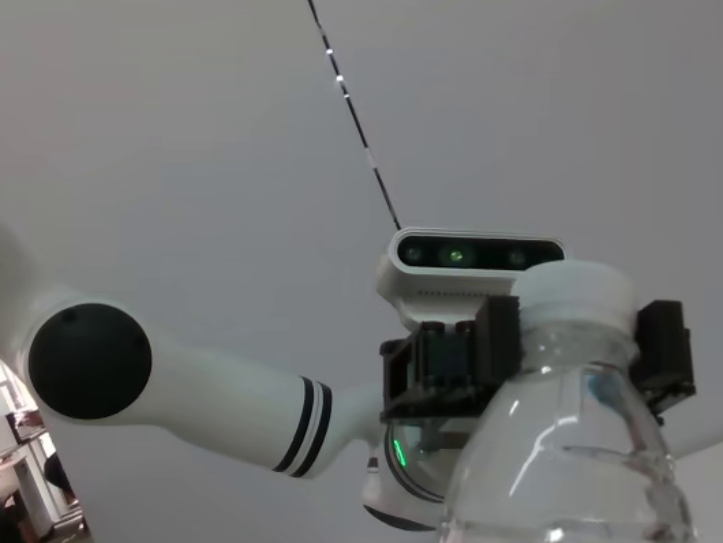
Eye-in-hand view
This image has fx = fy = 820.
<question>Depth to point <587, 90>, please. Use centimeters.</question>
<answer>81.7 centimeters, roughly.</answer>
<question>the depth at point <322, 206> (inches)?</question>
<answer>32.1 inches, roughly.</answer>
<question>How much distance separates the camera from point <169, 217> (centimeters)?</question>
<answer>Somewhere near 80.9 centimeters.</answer>
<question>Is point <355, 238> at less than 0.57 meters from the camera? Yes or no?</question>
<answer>no</answer>
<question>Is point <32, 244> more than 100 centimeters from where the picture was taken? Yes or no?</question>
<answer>no</answer>
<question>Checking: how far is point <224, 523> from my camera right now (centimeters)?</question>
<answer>About 82.1 centimeters.</answer>
